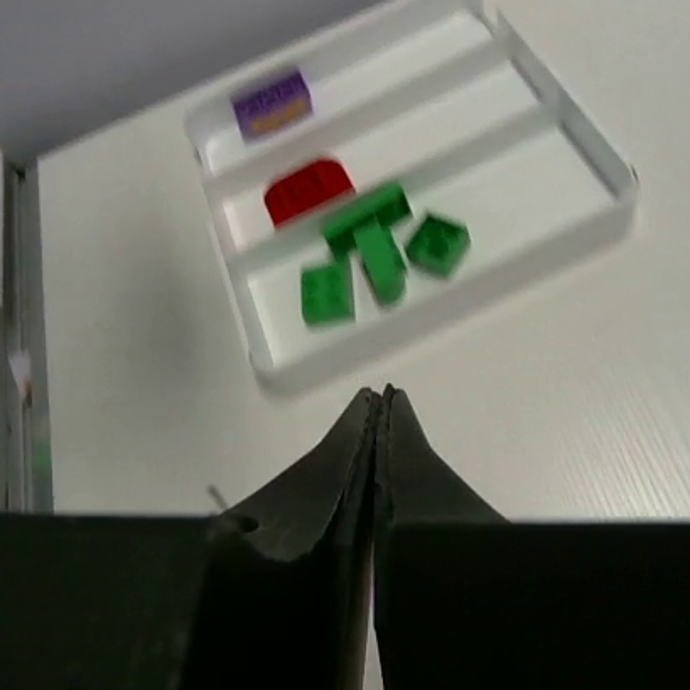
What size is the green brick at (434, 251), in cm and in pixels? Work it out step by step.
Real size ≈ 3.8 cm
Edge pixels: (423, 268), (454, 222)
Size in pixels = √((454 - 423)² + (268 - 222)²) = 55 px
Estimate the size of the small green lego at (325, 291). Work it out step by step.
Real size ≈ 4.0 cm
Edge pixels: (321, 266), (331, 322)
Size in pixels = √((331 - 321)² + (322 - 266)²) = 57 px
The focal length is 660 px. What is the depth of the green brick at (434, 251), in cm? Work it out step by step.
Distance = focal length · real size / size in pixels = 660 · 3.8 / 55 = 45.6 cm
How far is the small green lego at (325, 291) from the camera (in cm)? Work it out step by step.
Distance = focal length · real size / size in pixels = 660 · 4.0 / 57 = 46.3 cm
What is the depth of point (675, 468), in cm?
36.5
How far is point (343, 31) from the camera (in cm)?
59.7
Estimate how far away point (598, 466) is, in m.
0.375
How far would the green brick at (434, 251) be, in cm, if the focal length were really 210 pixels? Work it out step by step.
Distance = focal length · real size / size in pixels = 210 · 3.8 / 55 = 14.5 cm
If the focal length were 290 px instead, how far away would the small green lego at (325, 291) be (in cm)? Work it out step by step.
Distance = focal length · real size / size in pixels = 290 · 4.0 / 57 = 20.4 cm
